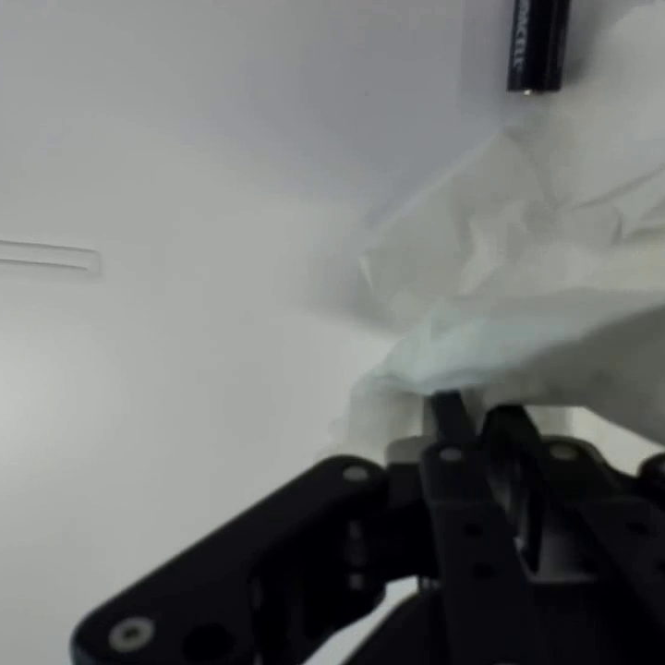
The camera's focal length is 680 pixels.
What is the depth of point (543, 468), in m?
0.124
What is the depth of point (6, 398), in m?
0.257
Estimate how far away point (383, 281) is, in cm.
21.1
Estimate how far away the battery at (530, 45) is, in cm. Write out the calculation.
True span: about 1.4 cm
Edges: (510, 43), (565, 49)
Span in the image = sqrt((565 - 510)^2 + (49 - 43)^2) = 55 px
Depth = focal length * true span / span in the image = 680 * 1.4 / 55 = 17.3 cm
